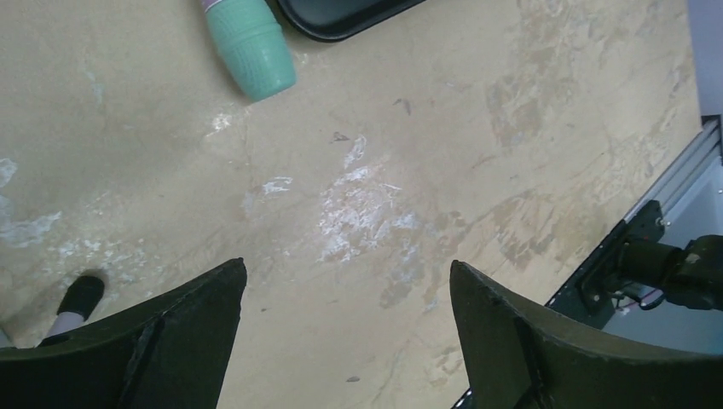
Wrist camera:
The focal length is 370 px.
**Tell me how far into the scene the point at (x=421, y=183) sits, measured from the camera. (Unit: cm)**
35.9

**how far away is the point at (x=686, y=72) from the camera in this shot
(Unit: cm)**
54.5

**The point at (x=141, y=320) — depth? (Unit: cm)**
8.4

